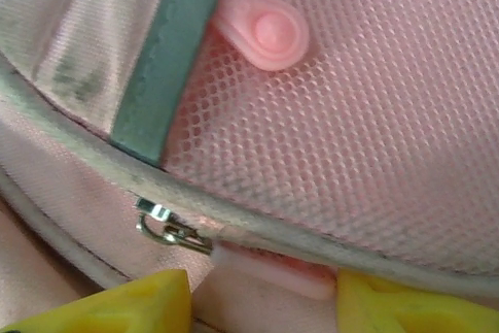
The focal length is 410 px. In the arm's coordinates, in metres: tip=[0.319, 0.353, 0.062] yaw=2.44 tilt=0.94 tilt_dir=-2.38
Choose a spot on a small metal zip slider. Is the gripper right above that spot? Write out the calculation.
Small metal zip slider: at (176, 233)
Spot straight below the gripper: (259, 289)
Error right in the picture ≈ -0.020 m
Error up in the picture ≈ 0.011 m
Picture right, in the arm's axes = (cos(yaw), sin(yaw)) = (cos(2.44), sin(2.44)) = (-0.764, 0.645)
Picture up, in the arm's axes = (-sin(yaw), cos(yaw)) = (-0.645, -0.764)
Move = error right × picture right + error up × picture up = -0.020 × (-0.764, 0.645) + 0.011 × (-0.645, -0.764) = (0.008, -0.021) m
Goal = tip + move = (0.319, 0.353) + (0.008, -0.021) = (0.327, 0.332) m
Length of the move = √(0.008² + (-0.021)²) = 0.022 m
Lined up (within 0.02 m)? 0.022 ≥ 0.02, so no
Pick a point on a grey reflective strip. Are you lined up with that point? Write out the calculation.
Grey reflective strip: at (151, 98)
Spot straight below the gripper: (259, 289)
Error right in the picture ≈ -0.025 m
Error up in the picture ≈ 0.031 m
Picture right, in the arm's axes = (cos(yaw), sin(yaw)) = (cos(2.44), sin(2.44)) = (-0.764, 0.645)
Picture up, in the arm's axes = (-sin(yaw), cos(yaw)) = (-0.645, -0.764)
Move = error right × picture right + error up × picture up = -0.025 × (-0.764, 0.645) + 0.031 × (-0.645, -0.764) = (-0.001, -0.040) m
Goal = tip + move = (0.319, 0.353) + (-0.001, -0.040) = (0.318, 0.313) m
Length of the move = √((-0.001)² + (-0.040)²) = 0.040 m
Lined up (within 0.02 m)? 0.040 ≥ 0.02, so no
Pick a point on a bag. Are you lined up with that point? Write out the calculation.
Bag: at (90, 29)
Spot straight below the gripper: (259, 289)
Error right in the picture ≈ -0.040 m
Error up in the picture ≈ 0.051 m
Picture right, in the arm's axes = (cos(yaw), sin(yaw)) = (cos(2.44), sin(2.44)) = (-0.764, 0.645)
Picture up, in the arm's axes = (-sin(yaw), cos(yaw)) = (-0.645, -0.764)
Move = error right × picture right + error up × picture up = -0.040 × (-0.764, 0.645) + 0.051 × (-0.645, -0.764) = (-0.002, -0.065) m
Goal = tip + move = (0.319, 0.353) + (-0.002, -0.065) = (0.317, 0.288) m
Length of the move = √((-0.002)² + (-0.065)²) = 0.065 m
Lined up (within 0.02 m)? 0.065 ≥ 0.02, so no
